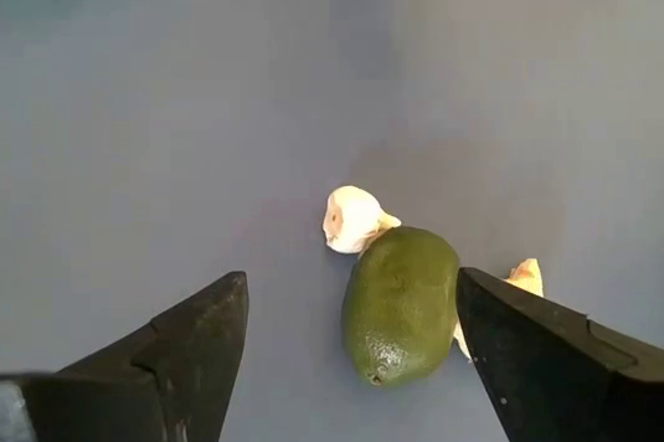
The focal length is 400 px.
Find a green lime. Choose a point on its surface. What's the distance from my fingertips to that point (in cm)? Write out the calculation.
Where the fingertips would meet: at (348, 291), depth: about 10.9 cm
Green lime: at (399, 304), depth: about 15.7 cm
Forward = object depth - fingertip depth = 15.7 - 10.9 = 4.8 cm
Right of the fingertips: about 2.4 cm
Down from the fingertips: about 1.3 cm
Total distance = sqrt(forward^2 + right^2 + down^2) = sqrt(4.8^2 + 2.4^2 + 1.3^2) = 5.5 cm
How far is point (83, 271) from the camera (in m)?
0.21
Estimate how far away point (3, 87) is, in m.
0.27
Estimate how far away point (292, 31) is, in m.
0.29
